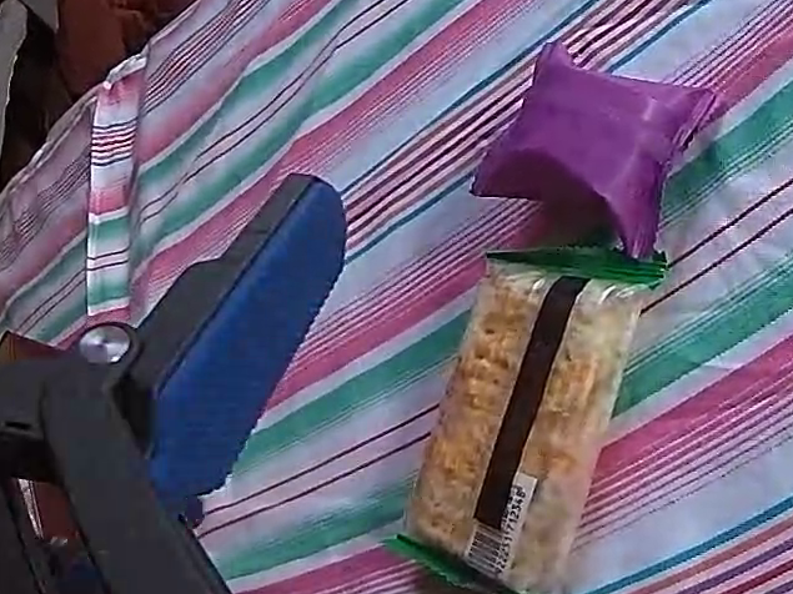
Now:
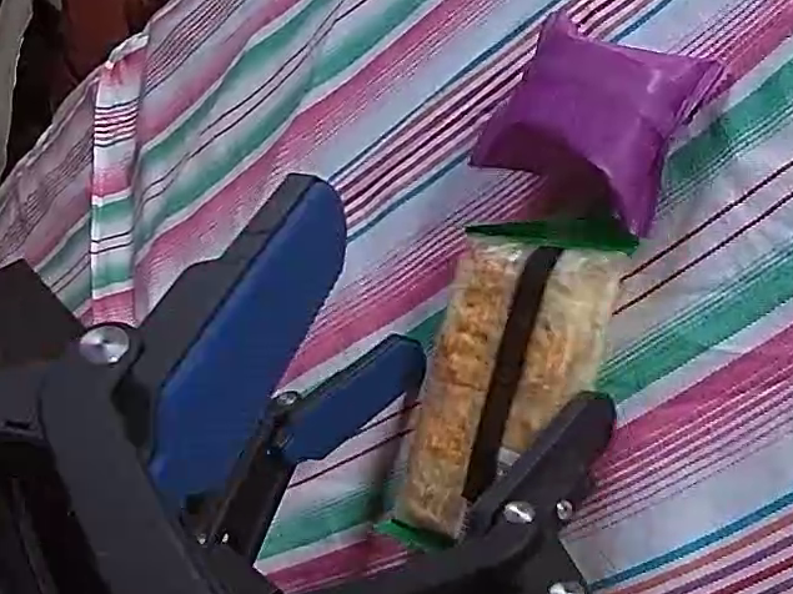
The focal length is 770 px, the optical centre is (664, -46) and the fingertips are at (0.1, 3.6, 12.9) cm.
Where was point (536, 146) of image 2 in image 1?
[536, 173]
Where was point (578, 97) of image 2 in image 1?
[577, 126]
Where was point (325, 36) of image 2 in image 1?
[324, 63]
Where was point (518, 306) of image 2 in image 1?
[539, 334]
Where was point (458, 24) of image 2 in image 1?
[457, 53]
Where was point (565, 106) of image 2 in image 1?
[563, 134]
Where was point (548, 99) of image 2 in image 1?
[547, 127]
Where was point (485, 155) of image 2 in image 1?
[487, 183]
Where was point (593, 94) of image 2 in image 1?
[591, 122]
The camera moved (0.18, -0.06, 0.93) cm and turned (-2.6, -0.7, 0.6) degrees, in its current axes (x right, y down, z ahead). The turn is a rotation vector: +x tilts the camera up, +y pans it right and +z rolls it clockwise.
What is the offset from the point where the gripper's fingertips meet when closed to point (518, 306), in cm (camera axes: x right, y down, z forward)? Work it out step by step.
In image 1: (539, 334)
Lens distortion: too large to triangulate
Depth by eye: about 18.8 cm
Right of the camera: about -3.9 cm
Down from the camera: about 9.4 cm
From the fingertips = (right, down, depth) - fingertips = (-3.9, 9.4, 18.8) - (0.1, 3.6, 12.9) = (-4.0, 5.8, 5.9) cm
Between the fingers? no
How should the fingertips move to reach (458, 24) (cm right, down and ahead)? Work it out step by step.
In image 1: (457, 53)
Lens distortion: small
Without the rotation = (457, 53) rotated by (2.6, 0.7, -0.6) degrees = (469, 19)
Parallax in x = 469 - 458 = 11 px
Pixels from centre = 469 - 664 = -195 px
Depth = (focal length * move right - pixels from centre * move ahead) / parallax = (770 * 0.18 - (-195) * 0.93) / 11 = (138.6 - (-181.35)) / 11 = 319.95 / 11 = 29.1 cm
Right of the camera: about -8.0 cm
Down from the camera: about 2.7 cm
From the fingertips = (right, down, depth) - fingertips = (-8.0, 2.7, 29.1) - (0.1, 3.6, 12.9) = (-8.1, -0.9, 16.2) cm
Between the fingers? no
